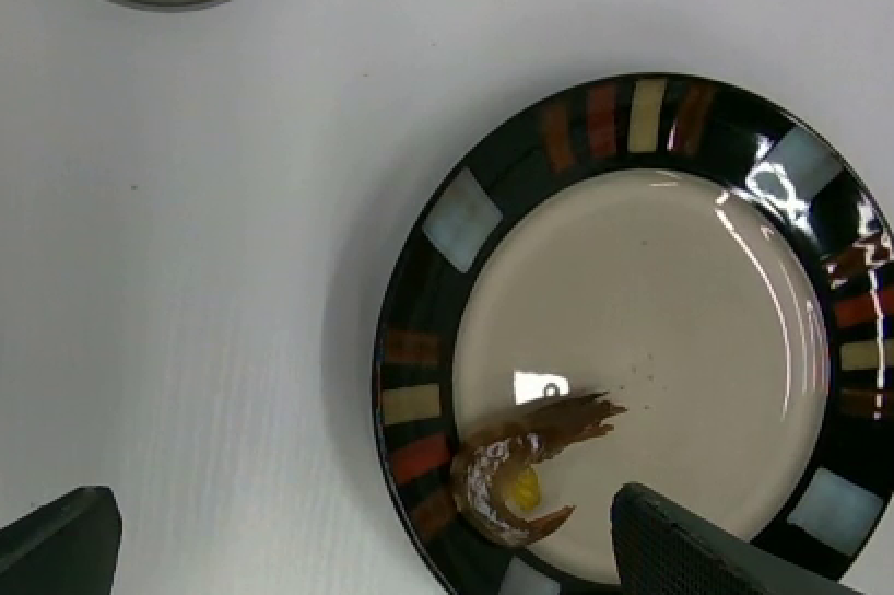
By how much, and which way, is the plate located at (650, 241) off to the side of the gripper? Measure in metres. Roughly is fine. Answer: right: 0.11 metres
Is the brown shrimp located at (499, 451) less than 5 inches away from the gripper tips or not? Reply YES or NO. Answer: NO
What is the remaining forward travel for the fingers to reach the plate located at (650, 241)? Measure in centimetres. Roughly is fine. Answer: 17 centimetres
